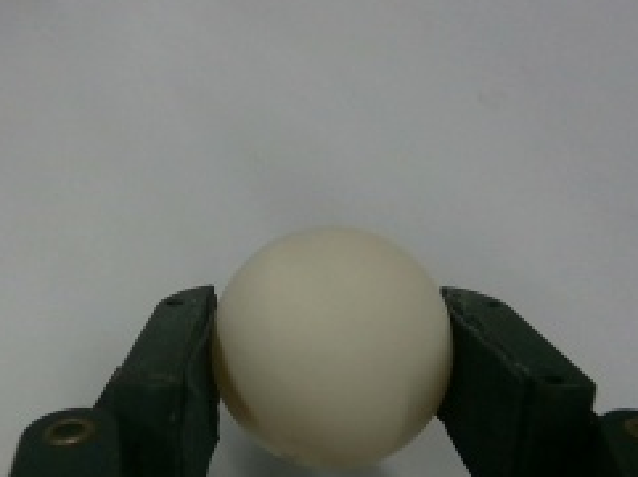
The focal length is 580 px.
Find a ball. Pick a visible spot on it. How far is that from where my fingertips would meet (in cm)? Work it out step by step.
Where the fingertips would meet: at (324, 343), depth ~ 11.2 cm
Ball: at (332, 345), depth ~ 7.9 cm
Forward = object depth - fingertip depth = 7.9 - 11.2 = -3.3 cm
Right of the fingertips ~ -0.2 cm
Down from the fingertips ~ -0.2 cm
Total distance = sqrt(forward**2 + right**2 + down**2) = sqrt((-3.3)**2 + (-0.2)**2 + (-0.2)**2) = 3.3 cm
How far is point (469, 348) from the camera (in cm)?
8.5
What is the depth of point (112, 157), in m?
0.153
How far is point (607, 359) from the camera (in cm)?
14.1
